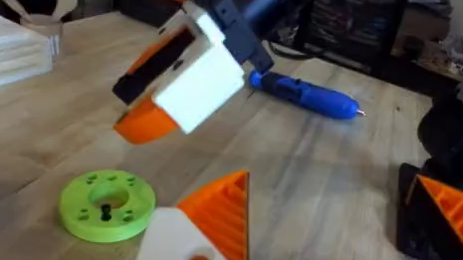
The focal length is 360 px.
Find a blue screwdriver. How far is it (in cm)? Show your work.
Position in the image: (307, 90)
Opposite edges: (301, 107), (309, 83)
Size in the image = sqrt((309 - 301)^2 + (107 - 83)^2) = 25 px
Physical size: about 4.6 cm
Distance = focal length * physical size / size in the image = 360 * 4.6 / 25 = 66.2 cm
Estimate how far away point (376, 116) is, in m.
0.747
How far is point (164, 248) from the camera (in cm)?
11.7
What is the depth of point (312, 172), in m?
0.530
